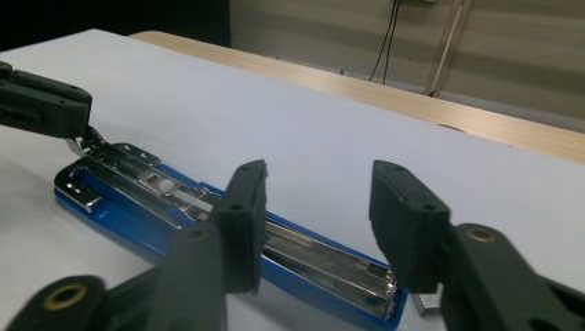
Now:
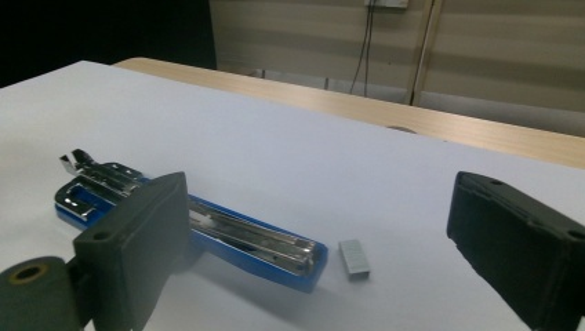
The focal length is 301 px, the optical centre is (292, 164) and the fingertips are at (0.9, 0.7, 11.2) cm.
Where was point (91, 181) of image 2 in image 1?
[99, 164]
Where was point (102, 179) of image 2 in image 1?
[113, 163]
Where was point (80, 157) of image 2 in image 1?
[87, 134]
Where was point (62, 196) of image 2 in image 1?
[64, 179]
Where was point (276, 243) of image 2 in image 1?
[342, 267]
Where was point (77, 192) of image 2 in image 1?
[82, 176]
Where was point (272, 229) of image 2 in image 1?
[334, 247]
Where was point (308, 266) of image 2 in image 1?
[385, 304]
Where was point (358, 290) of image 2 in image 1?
[431, 329]
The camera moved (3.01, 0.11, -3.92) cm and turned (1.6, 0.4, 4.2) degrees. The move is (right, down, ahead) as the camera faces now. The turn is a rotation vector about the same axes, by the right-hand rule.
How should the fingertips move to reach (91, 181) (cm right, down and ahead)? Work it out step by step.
In image 1: (99, 164)
Lens distortion: small
Corrected for the turn = (99, 164) rotated by (-1.6, -0.4, -4.2) degrees = (97, 187)
Parallax in x = 97 - 91 = 6 px, too small to triangulate
Depth ≈ 21.5 cm
Right of the camera = (x - centre x) × depth / focal length = (91 - 292) × 21.5 / 301 = -14.4 cm
Down from the camera = (y - centre y) × depth / focal length = (181 - 164) × 21.5 / 301 = 1.2 cm
Offset = (right, down, depth) - fingertips = (-14.4, 1.2, 21.5) - (0.9, 0.7, 11.2) = (-15.3, 0.5, 10.3) cm
If I closed now, would that point be between the fingertips? no
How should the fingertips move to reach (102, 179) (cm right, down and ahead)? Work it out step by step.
In image 1: (113, 163)
Lens distortion: small
Corrected for the turn = (113, 163) rotated by (-1.6, -0.4, -4.2) degrees = (111, 185)
Parallax in x = 111 - 102 = 9 px, too small to triangulate
Depth ≈ 21.5 cm
Right of the camera = (x - centre x) × depth / focal length = (102 - 292) × 21.5 / 301 = -13.6 cm
Down from the camera = (y - centre y) × depth / focal length = (179 - 164) × 21.5 / 301 = 1.1 cm
Offset = (right, down, depth) - fingertips = (-13.6, 1.1, 21.5) - (0.9, 0.7, 11.2) = (-14.5, 0.4, 10.3) cm
If I closed now, would that point be between the fingertips? no
